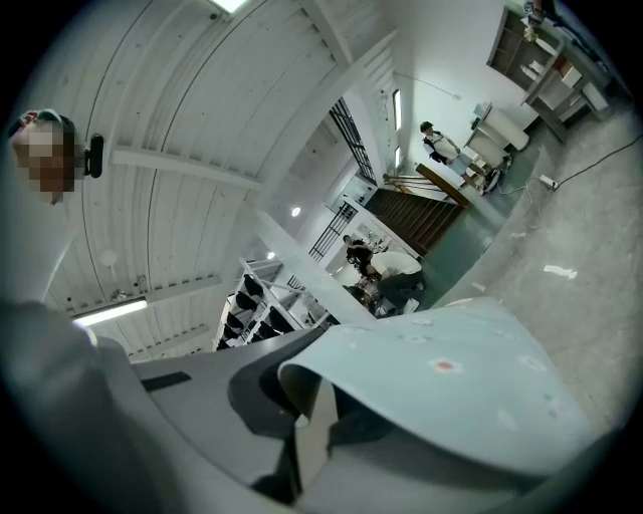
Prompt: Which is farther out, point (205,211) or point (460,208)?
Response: point (460,208)

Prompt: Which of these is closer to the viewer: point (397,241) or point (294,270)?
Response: point (294,270)

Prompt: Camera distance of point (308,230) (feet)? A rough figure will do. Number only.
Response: 28

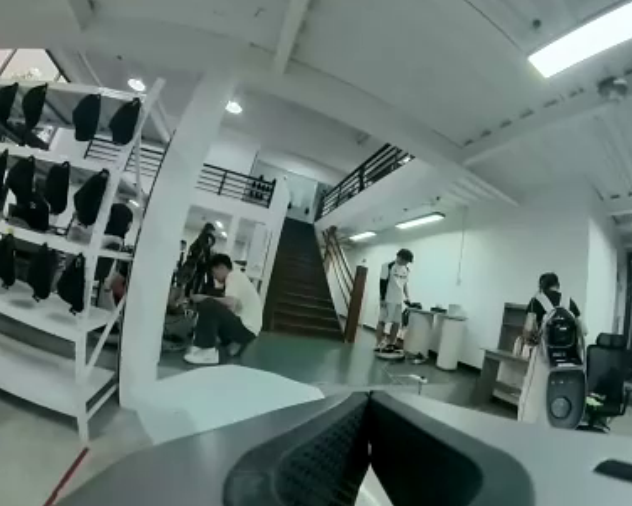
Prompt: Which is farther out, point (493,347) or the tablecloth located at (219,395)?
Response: point (493,347)

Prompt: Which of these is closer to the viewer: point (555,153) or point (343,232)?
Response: point (555,153)

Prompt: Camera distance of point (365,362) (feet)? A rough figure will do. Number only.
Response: 9

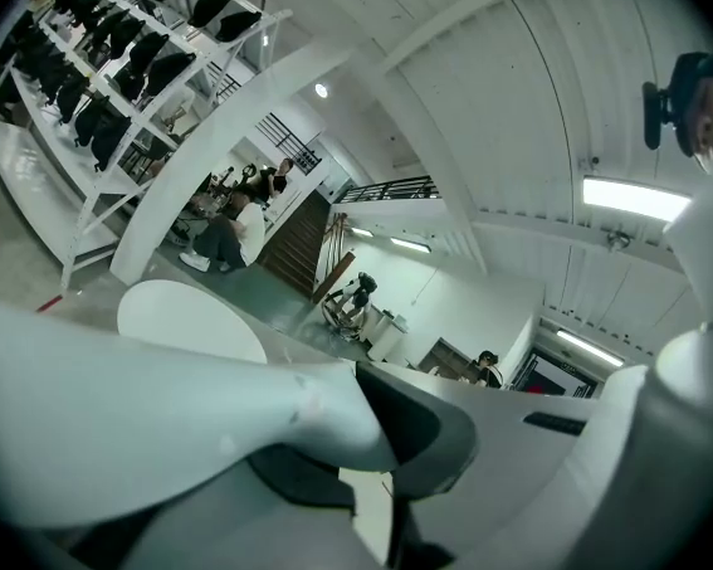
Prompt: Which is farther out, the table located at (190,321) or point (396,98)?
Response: point (396,98)

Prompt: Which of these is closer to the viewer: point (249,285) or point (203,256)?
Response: point (203,256)

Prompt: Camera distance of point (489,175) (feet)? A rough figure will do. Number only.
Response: 5

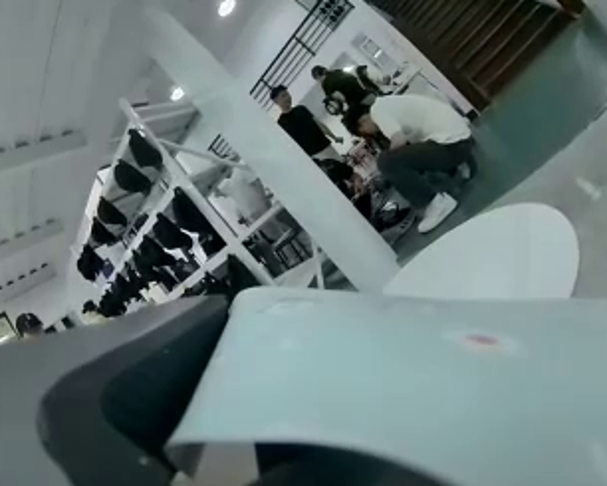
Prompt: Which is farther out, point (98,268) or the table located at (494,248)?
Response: point (98,268)

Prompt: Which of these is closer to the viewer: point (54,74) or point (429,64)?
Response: point (54,74)

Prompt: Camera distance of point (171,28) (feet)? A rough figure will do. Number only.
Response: 5

